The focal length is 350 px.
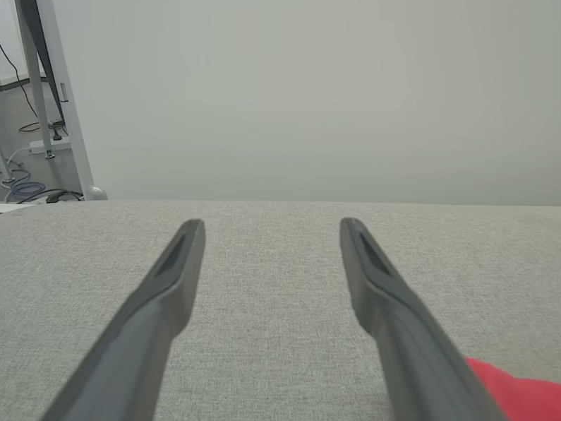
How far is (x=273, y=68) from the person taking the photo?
590 mm

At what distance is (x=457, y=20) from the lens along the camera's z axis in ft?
1.808

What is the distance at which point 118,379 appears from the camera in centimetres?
6.1

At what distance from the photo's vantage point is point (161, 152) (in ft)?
2.202

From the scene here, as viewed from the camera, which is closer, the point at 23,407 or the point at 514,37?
the point at 23,407

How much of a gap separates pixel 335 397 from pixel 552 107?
66.7 centimetres

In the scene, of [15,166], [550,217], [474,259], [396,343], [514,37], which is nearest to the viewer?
[396,343]

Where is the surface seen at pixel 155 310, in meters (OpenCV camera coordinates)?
(-0.028, 0.022, 0.075)

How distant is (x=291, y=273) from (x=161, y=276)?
0.246 m

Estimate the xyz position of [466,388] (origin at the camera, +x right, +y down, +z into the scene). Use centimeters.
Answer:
(3.2, 3.0, 6.0)

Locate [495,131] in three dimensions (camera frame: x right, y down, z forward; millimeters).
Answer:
(391, -144, 644)

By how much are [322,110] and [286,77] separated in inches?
3.48

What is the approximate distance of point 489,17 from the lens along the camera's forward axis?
0.548 metres

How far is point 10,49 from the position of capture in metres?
2.335

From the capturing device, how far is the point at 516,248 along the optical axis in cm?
38.3

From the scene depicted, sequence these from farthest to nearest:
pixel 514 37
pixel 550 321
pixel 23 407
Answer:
pixel 514 37 → pixel 550 321 → pixel 23 407

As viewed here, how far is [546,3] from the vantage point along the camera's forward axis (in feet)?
1.762

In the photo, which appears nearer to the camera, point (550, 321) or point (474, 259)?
point (550, 321)

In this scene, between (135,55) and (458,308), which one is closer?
(458,308)

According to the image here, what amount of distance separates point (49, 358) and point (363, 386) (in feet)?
0.722

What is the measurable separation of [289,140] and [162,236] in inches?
14.20

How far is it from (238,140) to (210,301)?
1.399ft

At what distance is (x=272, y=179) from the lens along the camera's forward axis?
2.297 feet
